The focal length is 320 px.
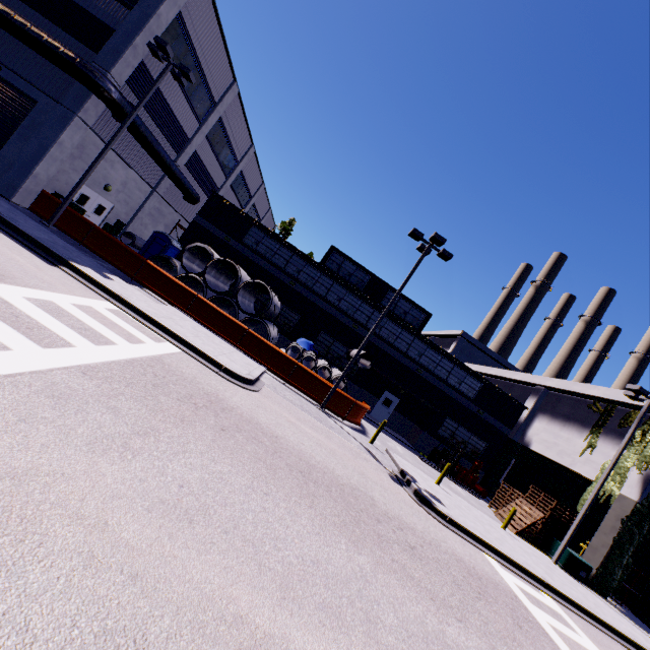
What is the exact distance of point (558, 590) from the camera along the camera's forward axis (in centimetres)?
1160

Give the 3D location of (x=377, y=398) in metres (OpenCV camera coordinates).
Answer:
(4.41, 6.21, 27.39)

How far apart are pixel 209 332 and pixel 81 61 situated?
13.0 m

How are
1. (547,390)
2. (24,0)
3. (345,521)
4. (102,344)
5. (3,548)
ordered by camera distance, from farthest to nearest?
(547,390) > (24,0) > (102,344) > (345,521) > (3,548)

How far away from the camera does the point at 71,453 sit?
3.84 m

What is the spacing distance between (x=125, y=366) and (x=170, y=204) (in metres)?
22.9

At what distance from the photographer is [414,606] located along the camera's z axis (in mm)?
5410

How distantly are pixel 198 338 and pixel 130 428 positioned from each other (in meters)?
7.88

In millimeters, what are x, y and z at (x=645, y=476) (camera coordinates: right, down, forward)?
(16530, 7833, 16766)

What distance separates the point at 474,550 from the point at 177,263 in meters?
19.3

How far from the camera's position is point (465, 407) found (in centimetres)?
2578

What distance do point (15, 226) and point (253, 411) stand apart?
1020 cm

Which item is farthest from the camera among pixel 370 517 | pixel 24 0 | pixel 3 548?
pixel 24 0

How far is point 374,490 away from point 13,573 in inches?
352

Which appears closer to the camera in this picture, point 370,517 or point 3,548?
point 3,548

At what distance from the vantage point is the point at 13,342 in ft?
17.0

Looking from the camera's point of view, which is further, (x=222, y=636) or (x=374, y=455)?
(x=374, y=455)

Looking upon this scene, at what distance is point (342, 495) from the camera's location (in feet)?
26.0

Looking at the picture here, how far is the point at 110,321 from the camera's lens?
8938 mm

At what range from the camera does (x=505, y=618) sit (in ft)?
23.8

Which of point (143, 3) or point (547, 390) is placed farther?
point (547, 390)

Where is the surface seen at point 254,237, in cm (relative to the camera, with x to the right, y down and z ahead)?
(-550, -685, 2534)

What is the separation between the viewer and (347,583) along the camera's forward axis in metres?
4.86
